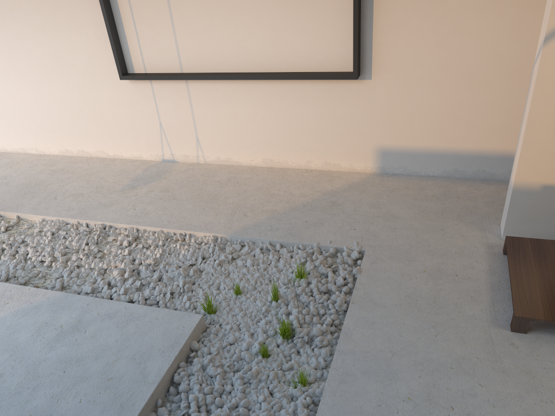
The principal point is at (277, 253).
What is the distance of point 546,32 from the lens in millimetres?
2252

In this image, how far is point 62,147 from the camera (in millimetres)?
4669

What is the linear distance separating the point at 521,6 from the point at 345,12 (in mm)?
1070

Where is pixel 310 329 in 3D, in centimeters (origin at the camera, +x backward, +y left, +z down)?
(-244, -17, 39)

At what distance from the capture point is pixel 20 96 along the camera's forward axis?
4.47 metres

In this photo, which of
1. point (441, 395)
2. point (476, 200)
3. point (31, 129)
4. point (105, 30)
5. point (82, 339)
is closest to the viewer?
point (441, 395)

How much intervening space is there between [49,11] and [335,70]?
94.7 inches

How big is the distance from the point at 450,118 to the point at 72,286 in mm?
2791

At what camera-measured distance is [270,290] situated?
2721 millimetres

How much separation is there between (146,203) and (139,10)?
1462 millimetres

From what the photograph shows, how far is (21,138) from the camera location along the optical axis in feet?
15.6

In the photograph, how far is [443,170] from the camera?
362cm

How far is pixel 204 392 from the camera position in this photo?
7.05ft

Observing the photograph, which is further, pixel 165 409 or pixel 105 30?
pixel 105 30

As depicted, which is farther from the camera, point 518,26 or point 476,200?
point 476,200

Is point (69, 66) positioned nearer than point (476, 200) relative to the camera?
No

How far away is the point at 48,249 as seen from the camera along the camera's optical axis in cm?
330

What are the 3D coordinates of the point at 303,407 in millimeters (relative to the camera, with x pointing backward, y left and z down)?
(-2028, -111, 652)

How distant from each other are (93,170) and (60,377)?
261 centimetres

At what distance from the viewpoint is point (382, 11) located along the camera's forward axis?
10.3ft

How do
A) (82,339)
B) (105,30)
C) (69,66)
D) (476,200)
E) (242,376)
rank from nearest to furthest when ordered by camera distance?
(242,376), (82,339), (476,200), (105,30), (69,66)

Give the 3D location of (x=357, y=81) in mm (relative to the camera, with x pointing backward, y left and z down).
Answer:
(-3446, -580, -1237)

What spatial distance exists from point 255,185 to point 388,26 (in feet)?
4.83
